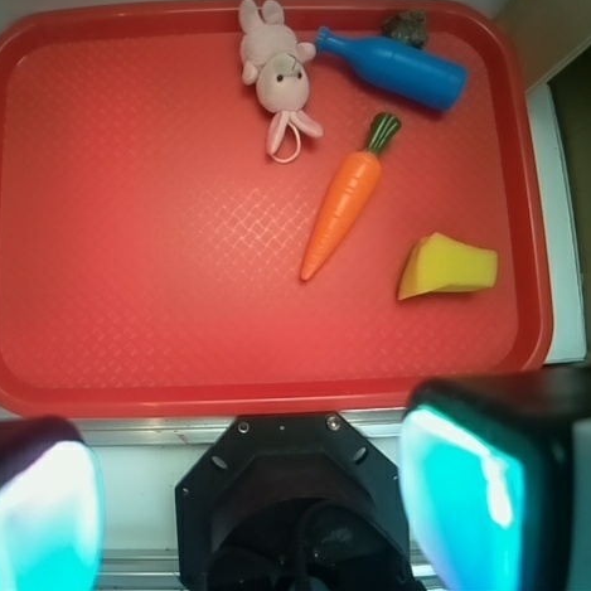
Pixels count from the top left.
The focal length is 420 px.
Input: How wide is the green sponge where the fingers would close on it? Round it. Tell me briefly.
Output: 4 cm, roughly.
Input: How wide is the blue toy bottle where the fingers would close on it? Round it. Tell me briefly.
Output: 3 cm, roughly.
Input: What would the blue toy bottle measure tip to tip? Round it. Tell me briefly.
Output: around 10 cm
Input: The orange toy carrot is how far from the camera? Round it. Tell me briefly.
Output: Close to 27 cm.
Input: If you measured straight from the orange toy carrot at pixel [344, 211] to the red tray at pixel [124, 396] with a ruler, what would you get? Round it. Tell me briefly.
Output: Estimated: 19 cm.
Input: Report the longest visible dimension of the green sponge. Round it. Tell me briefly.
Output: Estimated 6 cm.
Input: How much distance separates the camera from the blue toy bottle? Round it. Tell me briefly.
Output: The blue toy bottle sits about 27 cm away.
